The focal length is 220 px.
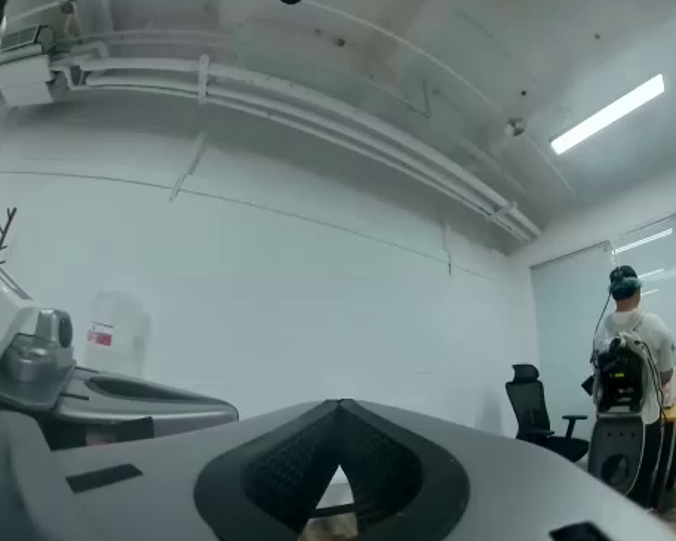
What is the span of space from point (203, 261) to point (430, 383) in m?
1.879

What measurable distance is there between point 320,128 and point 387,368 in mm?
1758

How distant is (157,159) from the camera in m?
1.287

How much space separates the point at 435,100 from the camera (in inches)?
73.07

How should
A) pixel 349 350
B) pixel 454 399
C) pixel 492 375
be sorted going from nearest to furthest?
1. pixel 349 350
2. pixel 454 399
3. pixel 492 375

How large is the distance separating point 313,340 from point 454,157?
7.837ft

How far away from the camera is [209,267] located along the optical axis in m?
1.259

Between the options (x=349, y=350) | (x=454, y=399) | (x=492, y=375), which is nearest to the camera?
(x=349, y=350)

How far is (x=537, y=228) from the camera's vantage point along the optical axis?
2.177 meters

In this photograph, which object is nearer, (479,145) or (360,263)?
(360,263)

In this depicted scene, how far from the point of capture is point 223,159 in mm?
1495

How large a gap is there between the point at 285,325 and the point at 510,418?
2.764m

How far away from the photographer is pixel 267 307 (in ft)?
4.345

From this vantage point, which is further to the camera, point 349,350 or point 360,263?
point 360,263

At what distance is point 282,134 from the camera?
1779mm

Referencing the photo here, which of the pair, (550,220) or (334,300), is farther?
(550,220)

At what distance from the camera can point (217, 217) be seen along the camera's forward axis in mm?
1362

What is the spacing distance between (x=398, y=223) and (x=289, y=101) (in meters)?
1.293

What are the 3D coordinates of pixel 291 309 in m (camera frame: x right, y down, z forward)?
(-0.295, 0.240, 1.378)

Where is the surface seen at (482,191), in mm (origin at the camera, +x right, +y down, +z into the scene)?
(1354, -769, 1839)

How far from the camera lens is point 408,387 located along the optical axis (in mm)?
1516

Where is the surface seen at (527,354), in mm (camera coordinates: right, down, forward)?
(2320, 1006, 2100)

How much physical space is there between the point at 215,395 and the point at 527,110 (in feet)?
11.448
